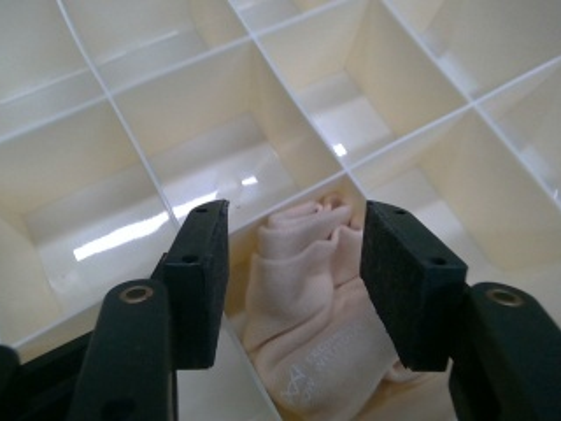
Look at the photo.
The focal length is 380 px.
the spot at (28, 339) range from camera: 10 cm.
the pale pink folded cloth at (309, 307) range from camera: 12 cm.
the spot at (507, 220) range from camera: 16 cm.
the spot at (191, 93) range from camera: 15 cm.
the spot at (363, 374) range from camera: 10 cm.
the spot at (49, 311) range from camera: 14 cm.
